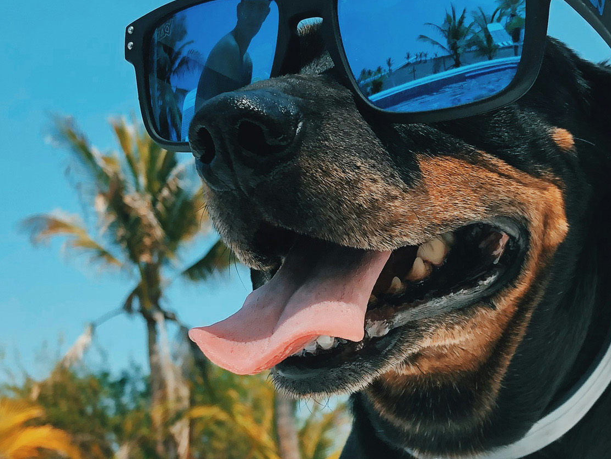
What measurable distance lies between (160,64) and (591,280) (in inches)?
54.2

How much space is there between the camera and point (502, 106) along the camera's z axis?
1.71 m

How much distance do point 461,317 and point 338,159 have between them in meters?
0.45

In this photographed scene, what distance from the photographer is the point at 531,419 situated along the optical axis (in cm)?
183

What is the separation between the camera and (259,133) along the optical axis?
1.52 metres

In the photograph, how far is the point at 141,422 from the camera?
18.9m

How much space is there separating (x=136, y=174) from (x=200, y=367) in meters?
4.78

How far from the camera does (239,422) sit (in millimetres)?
13373

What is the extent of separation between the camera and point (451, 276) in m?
1.74

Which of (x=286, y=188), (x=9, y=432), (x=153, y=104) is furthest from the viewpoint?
(x=9, y=432)

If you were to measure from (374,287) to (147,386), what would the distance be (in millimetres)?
19375

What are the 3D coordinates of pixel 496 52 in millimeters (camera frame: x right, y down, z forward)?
(417, -385, 1736)

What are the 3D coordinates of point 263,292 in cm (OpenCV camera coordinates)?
(-9, 14, 173)

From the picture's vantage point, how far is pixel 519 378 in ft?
6.03

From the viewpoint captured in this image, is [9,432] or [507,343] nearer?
[507,343]

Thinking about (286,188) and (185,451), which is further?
(185,451)

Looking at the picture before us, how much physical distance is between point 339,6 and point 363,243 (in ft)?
2.15

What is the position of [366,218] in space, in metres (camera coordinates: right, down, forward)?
(0.12, -0.02, 1.60)

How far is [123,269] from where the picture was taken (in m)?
18.0

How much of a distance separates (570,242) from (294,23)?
0.89m

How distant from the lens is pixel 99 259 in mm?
18018

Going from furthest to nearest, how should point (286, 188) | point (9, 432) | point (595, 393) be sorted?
1. point (9, 432)
2. point (595, 393)
3. point (286, 188)
